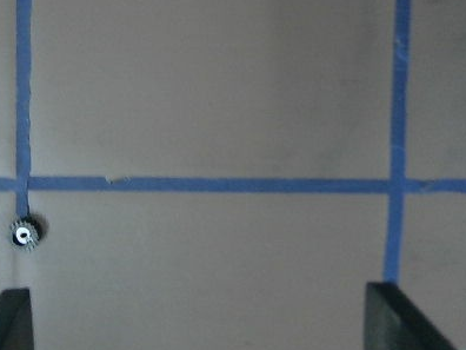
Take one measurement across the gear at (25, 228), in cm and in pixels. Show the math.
Physical span ≈ 2.2 cm
Opposite edges: (25, 217), (25, 249)
Apparent span = 249 − 217 = 32 px
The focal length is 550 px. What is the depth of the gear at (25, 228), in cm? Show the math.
Depth = focal length × physical span ÷ apparent span = 550 × 2.2 ÷ 32 = 37.8 cm
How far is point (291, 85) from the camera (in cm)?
35.5
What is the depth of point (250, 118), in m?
0.357
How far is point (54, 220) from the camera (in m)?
0.365
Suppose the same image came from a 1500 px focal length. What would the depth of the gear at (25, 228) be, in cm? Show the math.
Depth = focal length × physical span ÷ apparent span = 1500 × 2.2 ÷ 32 = 103.1 cm
